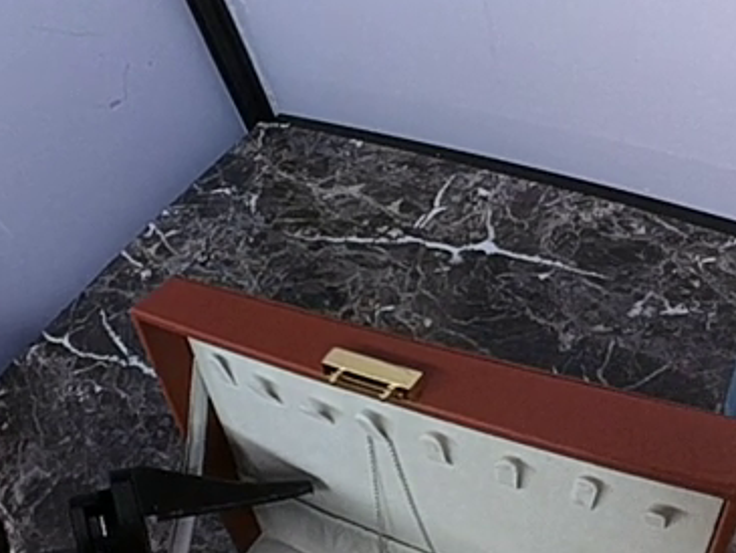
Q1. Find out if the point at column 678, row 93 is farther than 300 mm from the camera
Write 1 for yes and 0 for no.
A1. 1

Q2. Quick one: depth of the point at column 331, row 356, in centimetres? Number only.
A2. 22.4

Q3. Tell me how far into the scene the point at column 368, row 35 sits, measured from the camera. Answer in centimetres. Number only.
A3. 63.4

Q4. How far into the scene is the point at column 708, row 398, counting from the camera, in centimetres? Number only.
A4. 40.3

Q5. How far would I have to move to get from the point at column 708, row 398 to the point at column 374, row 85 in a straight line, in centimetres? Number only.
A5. 44.5

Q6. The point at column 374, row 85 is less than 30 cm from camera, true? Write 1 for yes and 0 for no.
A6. 0

